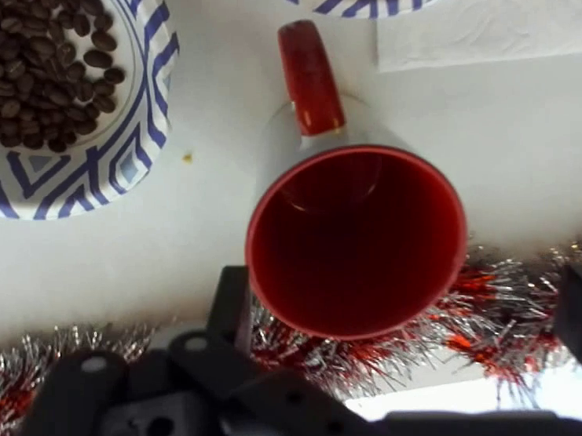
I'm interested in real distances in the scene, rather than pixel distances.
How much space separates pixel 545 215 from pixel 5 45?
1.039 ft

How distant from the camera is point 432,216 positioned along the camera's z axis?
0.248 metres

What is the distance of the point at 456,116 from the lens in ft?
1.060

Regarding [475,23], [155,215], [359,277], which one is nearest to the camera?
[359,277]

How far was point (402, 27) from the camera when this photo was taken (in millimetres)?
297

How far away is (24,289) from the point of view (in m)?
0.355

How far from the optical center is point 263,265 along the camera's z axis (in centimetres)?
23.2

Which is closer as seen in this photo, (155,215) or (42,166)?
(42,166)

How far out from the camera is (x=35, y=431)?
91 mm

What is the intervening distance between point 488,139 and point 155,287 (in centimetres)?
21.9

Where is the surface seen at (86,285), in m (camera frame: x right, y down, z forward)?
(-0.126, 0.042, 0.357)

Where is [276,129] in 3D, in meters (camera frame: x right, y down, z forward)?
(-0.007, -0.044, 0.285)

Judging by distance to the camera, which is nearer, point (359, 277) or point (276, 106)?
point (359, 277)

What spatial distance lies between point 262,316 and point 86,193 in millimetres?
126

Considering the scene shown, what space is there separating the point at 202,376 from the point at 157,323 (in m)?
0.280

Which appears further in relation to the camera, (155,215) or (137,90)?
(155,215)

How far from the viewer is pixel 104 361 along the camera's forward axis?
10.8cm

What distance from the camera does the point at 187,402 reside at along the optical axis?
111 mm

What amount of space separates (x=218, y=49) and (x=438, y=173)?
143 mm

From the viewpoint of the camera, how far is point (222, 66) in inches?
11.84

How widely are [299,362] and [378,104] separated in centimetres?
15.6

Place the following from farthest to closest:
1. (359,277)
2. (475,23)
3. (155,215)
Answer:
(155,215) > (475,23) > (359,277)

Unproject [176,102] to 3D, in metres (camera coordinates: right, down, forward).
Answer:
(-0.061, -0.062, 0.308)
